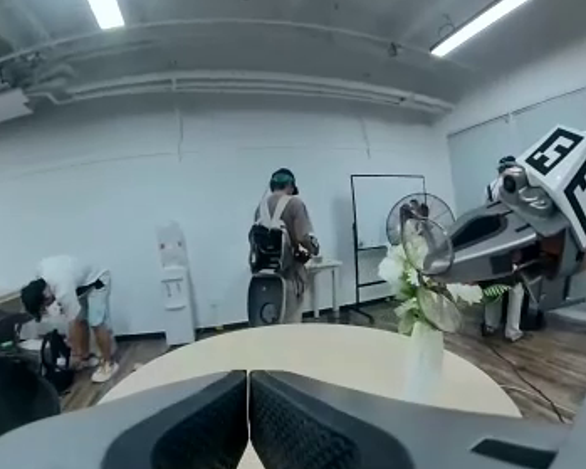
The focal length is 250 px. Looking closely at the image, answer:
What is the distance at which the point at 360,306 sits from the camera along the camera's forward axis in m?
3.283

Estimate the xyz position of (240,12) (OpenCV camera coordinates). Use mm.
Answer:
(-461, -2513, 2323)

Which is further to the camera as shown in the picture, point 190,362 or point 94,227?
point 94,227

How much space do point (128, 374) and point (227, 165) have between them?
2328 millimetres

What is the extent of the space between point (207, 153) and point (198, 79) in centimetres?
79.1

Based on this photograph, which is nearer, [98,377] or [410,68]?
[98,377]

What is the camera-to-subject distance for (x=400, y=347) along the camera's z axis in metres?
0.780

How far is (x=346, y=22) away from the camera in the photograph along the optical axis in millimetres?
2680

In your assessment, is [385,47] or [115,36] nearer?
[115,36]

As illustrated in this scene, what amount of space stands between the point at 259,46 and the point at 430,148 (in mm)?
2920

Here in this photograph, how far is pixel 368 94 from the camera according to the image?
295.3 centimetres

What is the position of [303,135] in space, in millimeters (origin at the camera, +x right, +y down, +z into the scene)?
(148, -1214, 3057)

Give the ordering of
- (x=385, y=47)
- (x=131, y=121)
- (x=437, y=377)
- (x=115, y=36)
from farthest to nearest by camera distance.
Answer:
1. (x=385, y=47)
2. (x=131, y=121)
3. (x=115, y=36)
4. (x=437, y=377)

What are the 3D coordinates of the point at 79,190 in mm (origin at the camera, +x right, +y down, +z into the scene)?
(-2259, -512, 2117)

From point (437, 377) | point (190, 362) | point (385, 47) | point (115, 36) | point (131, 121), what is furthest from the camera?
point (385, 47)

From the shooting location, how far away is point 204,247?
2611 millimetres

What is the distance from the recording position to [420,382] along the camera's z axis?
423 millimetres

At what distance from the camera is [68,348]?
1441mm

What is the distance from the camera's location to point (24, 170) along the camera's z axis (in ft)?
6.070

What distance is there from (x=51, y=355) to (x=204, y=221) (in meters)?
1.944

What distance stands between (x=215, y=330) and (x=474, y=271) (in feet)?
9.235

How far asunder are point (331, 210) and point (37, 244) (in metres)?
3.484

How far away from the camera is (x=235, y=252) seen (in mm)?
2738
